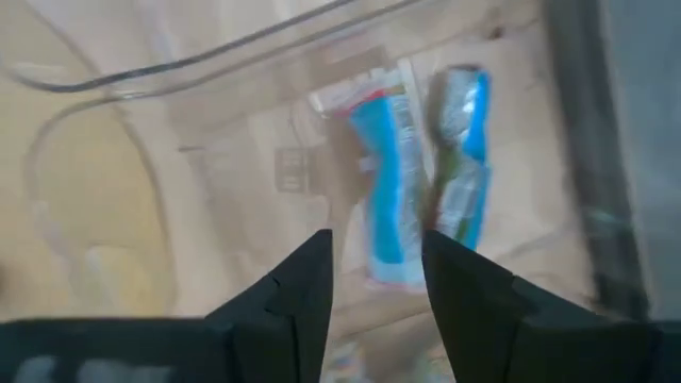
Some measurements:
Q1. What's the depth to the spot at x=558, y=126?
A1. 21.9 cm

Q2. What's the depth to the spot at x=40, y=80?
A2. 21.2 cm

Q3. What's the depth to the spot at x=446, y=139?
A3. 20.2 cm

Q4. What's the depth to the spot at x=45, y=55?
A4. 20.9 cm

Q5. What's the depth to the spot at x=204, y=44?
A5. 20.9 cm

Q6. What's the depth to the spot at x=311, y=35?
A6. 20.8 cm

